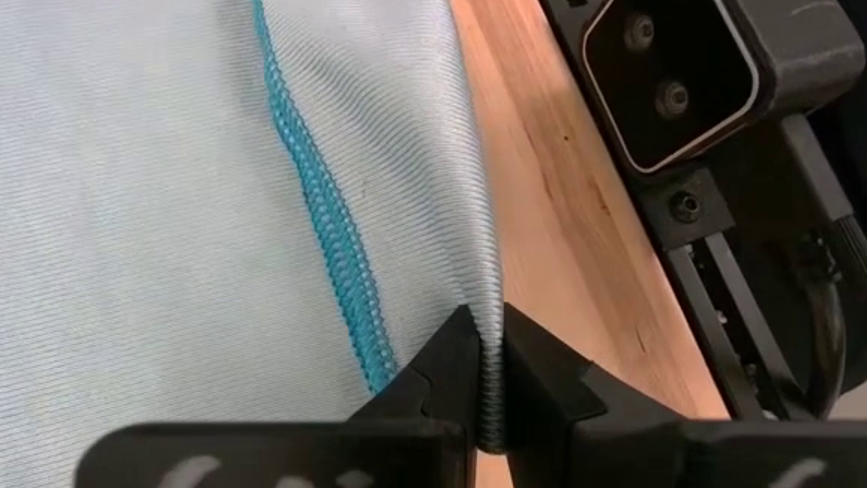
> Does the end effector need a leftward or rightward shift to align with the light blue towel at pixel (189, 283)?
Left, that's it.
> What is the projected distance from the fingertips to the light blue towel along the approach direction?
About 1.3 cm along the axis.
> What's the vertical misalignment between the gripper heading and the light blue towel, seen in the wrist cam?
Jog 0.4 cm up.
